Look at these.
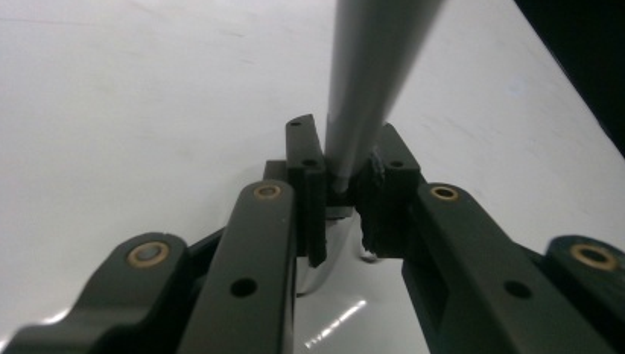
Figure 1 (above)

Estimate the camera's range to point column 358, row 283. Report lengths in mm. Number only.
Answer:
114
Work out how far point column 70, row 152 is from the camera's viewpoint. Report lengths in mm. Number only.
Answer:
93
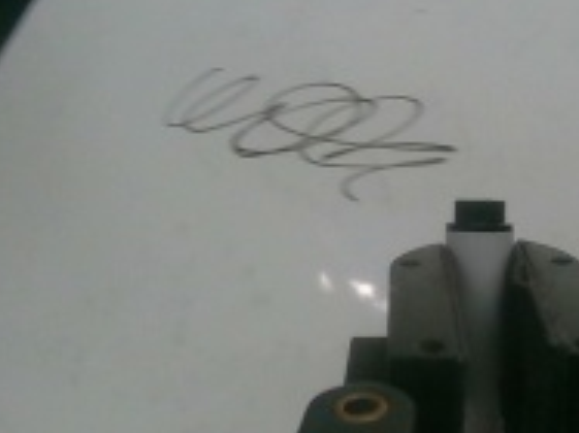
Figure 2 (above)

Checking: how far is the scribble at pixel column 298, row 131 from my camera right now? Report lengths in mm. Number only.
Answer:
265
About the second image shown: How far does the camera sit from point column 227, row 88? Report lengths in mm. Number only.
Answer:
292
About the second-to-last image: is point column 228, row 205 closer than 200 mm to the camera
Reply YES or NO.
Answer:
YES
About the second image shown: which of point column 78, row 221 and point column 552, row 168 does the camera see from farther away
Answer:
point column 78, row 221
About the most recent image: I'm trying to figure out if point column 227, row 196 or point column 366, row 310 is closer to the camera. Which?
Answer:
point column 366, row 310
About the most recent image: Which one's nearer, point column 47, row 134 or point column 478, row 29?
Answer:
point column 478, row 29
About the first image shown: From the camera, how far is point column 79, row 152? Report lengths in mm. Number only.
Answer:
94
